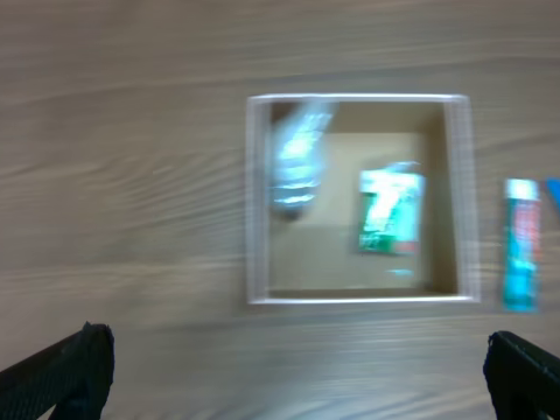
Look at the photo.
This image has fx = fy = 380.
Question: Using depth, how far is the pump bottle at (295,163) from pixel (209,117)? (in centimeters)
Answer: It comes to 19.5 centimeters.

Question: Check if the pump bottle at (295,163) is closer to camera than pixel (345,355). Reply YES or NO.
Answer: YES

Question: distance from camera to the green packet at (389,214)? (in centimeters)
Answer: I'd estimate 39.9 centimeters.

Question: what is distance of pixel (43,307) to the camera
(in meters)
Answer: It's about 0.434 meters away.

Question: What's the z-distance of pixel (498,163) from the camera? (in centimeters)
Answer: Roughly 43.5 centimeters.

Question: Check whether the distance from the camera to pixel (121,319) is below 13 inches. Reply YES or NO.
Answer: NO

